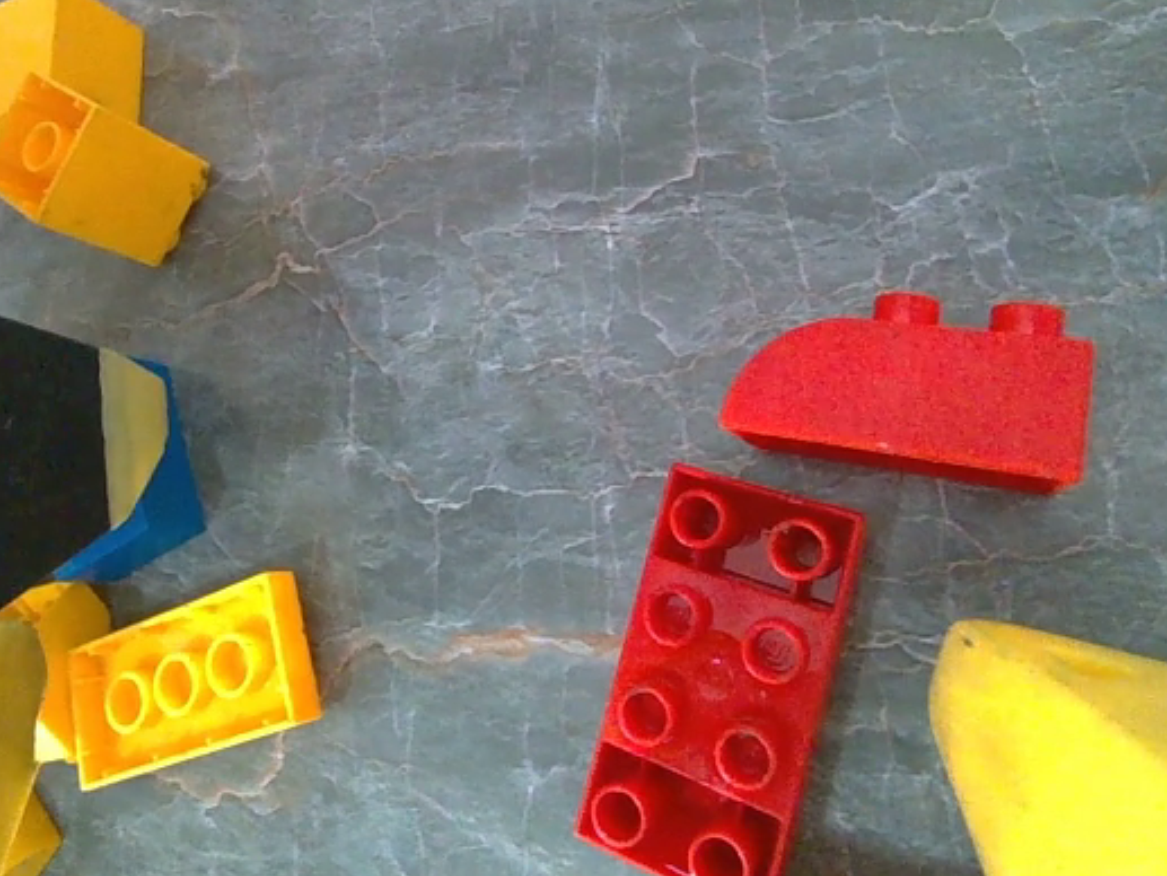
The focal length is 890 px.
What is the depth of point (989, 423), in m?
0.12
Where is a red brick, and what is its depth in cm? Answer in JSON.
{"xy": [723, 685], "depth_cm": 13.7}
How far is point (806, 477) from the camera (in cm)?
15.7
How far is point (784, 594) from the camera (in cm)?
13.9
